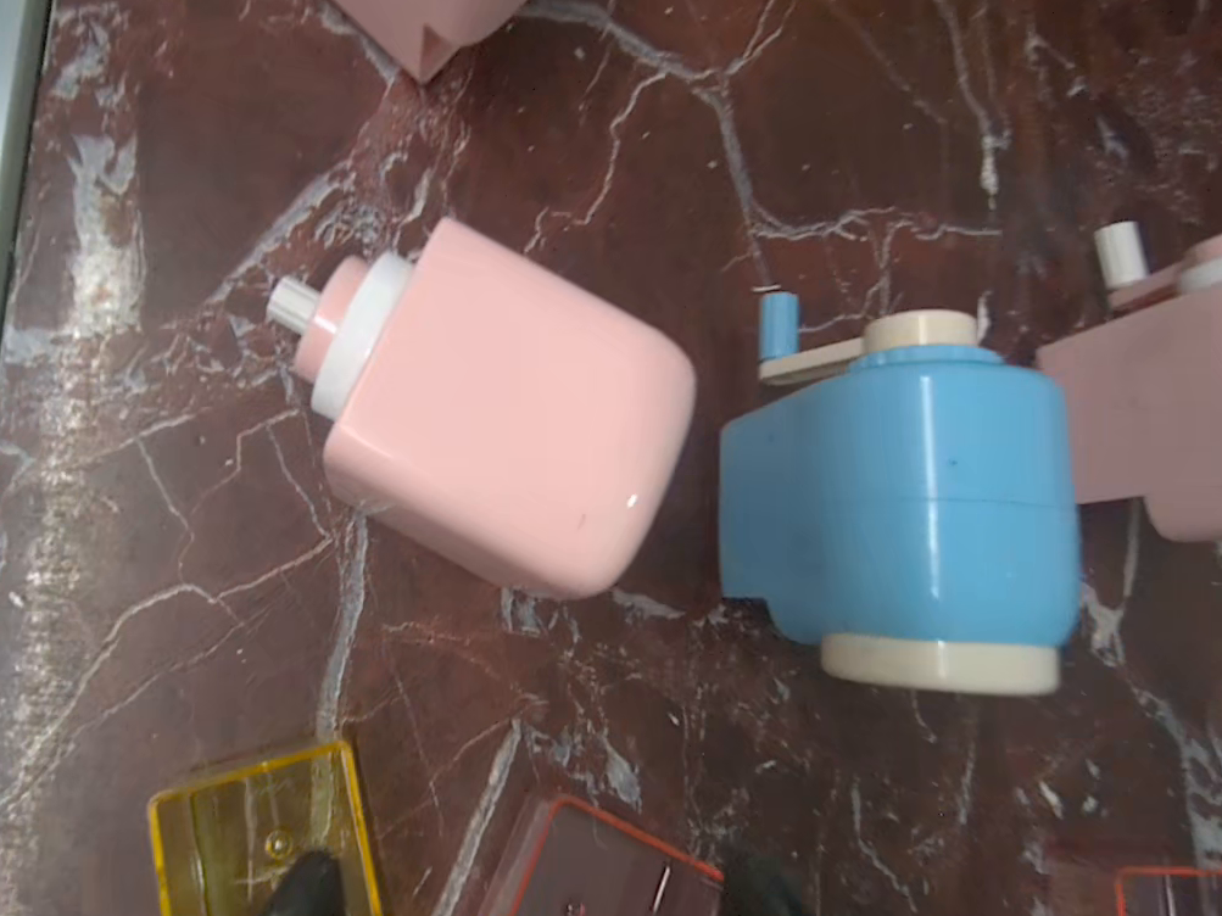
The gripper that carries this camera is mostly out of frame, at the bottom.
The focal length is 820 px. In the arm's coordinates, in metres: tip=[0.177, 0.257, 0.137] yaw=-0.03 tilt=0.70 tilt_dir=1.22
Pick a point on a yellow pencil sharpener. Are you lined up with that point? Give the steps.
Yellow pencil sharpener: at (235, 824)
Where the gripper would land if lowered vertically: (405, 724)
Offset right in the picture ≈ -0.041 m
Offset up in the picture ≈ -0.021 m
Picture right, in the arm's axes = (cos(yaw), sin(yaw)) = (cos(-0.03), sin(-0.03)) = (1.000, -0.030)
Picture up, in the arm's axes = (-sin(yaw), cos(yaw)) = (0.030, 1.000)
Move = offset right × picture right + offset up × picture up = -0.041 × (1.000, -0.030) + (-0.021) × (0.030, 1.000) = (-0.042, -0.020) m
Target = tip + move = (0.177, 0.257) + (-0.042, -0.020) = (0.135, 0.237) m
Distance to move = √((-0.042)² + (-0.020)²) = 0.047 m
Lined up (within 0.02 m)? 0.047 ≥ 0.02, so no
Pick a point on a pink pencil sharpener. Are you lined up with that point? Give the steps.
Pink pencil sharpener: at (512, 402)
Where the gripper would land if lowered vertically: (405, 724)
Offset right in the picture ≈ 0.009 m
Offset up in the picture ≈ 0.065 m
Picture right, in the arm's axes = (cos(yaw), sin(yaw)) = (cos(-0.03), sin(-0.03)) = (1.000, -0.030)
Picture up, in the arm's axes = (-sin(yaw), cos(yaw)) = (0.030, 1.000)
Move = offset right × picture right + offset up × picture up = 0.009 × (1.000, -0.030) + 0.065 × (0.030, 1.000) = (0.011, 0.065) m
Target = tip + move = (0.177, 0.257) + (0.011, 0.065) = (0.188, 0.322) m
Distance to move = √(0.011² + 0.065²) = 0.066 m
Lined up (within 0.02 m)? 0.066 ≥ 0.02, so no
